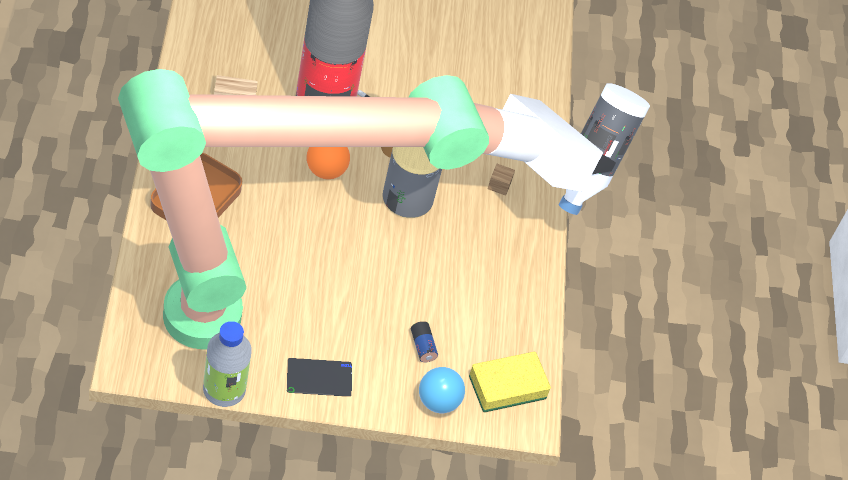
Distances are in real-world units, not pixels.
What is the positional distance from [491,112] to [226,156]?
493 mm

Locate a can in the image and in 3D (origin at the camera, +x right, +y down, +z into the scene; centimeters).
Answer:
[410,182], at (-1.9, -8.0, 254.7)

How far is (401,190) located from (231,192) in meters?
0.241

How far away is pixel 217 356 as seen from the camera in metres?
2.310

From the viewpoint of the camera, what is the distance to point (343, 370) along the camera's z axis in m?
2.448

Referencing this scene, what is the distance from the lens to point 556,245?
2.628 m

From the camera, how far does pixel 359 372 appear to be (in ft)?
8.043

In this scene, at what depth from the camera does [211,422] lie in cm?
319.4

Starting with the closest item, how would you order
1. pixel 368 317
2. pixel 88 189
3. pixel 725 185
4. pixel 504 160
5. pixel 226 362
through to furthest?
pixel 226 362 → pixel 368 317 → pixel 504 160 → pixel 88 189 → pixel 725 185

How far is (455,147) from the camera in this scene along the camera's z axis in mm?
2258

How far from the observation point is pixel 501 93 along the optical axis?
2.783 metres

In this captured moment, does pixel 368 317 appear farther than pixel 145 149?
Yes

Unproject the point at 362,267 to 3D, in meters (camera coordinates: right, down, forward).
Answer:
(-0.085, 0.038, 2.553)

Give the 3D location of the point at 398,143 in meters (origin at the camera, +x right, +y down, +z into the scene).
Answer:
(-0.031, -0.117, 2.235)

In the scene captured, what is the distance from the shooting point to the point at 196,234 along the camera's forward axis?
2247 mm

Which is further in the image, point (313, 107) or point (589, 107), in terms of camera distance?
point (589, 107)

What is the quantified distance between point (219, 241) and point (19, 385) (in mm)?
1019

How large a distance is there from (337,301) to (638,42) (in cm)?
157.5

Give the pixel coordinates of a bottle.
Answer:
(227,365)
